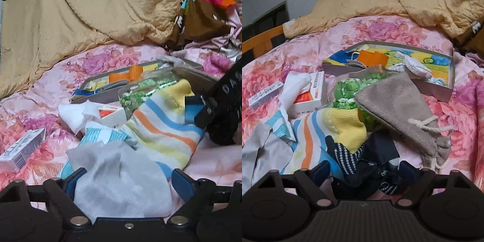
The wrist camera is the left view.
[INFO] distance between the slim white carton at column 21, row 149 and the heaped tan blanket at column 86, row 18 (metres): 0.876
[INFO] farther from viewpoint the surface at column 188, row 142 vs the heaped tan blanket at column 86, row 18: heaped tan blanket at column 86, row 18
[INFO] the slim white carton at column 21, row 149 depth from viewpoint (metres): 0.256
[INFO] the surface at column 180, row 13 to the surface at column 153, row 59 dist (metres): 0.269
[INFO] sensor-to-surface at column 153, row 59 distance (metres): 0.716
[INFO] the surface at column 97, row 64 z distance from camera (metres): 0.719
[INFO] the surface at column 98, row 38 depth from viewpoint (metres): 0.782
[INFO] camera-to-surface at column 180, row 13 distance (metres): 0.633
